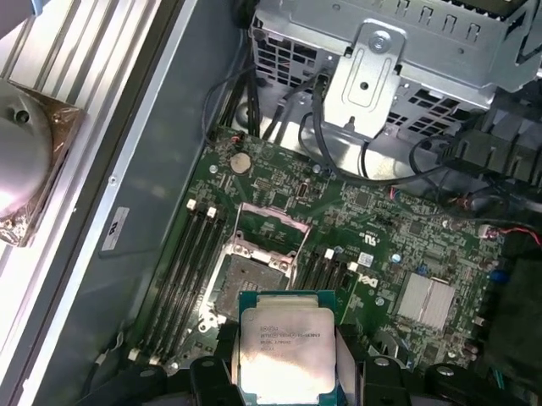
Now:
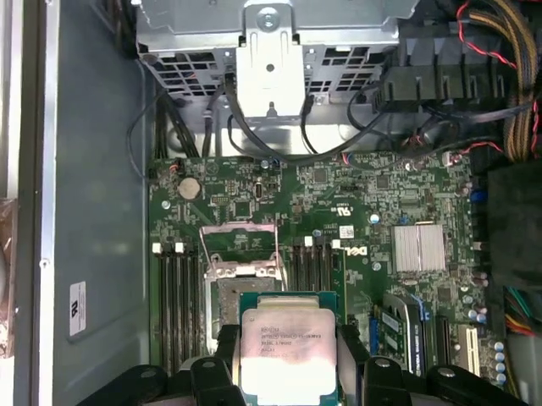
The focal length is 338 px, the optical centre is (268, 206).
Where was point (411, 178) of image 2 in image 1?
[443, 235]
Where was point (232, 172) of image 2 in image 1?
[284, 164]
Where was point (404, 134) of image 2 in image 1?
[452, 193]
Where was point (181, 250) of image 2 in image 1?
[212, 215]
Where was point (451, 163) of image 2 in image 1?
[486, 237]
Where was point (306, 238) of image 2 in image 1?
[328, 251]
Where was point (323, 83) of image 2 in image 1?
[399, 117]
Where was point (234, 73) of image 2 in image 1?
[327, 77]
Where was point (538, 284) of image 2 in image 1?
[527, 378]
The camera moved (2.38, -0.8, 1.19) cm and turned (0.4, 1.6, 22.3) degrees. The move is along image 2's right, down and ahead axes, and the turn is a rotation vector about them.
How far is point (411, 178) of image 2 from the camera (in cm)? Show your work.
Same point in image 1: (443, 235)
Lens distortion: small
Corrected for the turn = (443, 235) rotated by (-0.4, -1.6, -22.3) degrees = (430, 171)
Shift in x = 430 - 411 = 19 px
Pixels from centre = 430 - 268 = 162 px
Depth = (focal length * move right - pixels from centre * move ahead) / shift = (338 * 2.38 - 162 * 1.19) / 19 = (804.44 - 192.78) / 19 = 611.66 / 19 = 32.2 cm
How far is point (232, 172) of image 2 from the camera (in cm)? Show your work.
Same point in image 1: (284, 164)
Lens distortion: small
Corrected for the turn = (284, 164) rotated by (-0.4, -1.6, -22.3) degrees = (258, 165)
Shift in x = 258 - 232 = 26 px
Pixels from centre = 258 - 268 = -10 px
Depth = (focal length * move right - pixels from centre * move ahead) / shift = (338 * 2.38 - (-10) * 1.19) / 26 = (804.44 - (-11.9)) / 26 = 816.34 / 26 = 31.4 cm
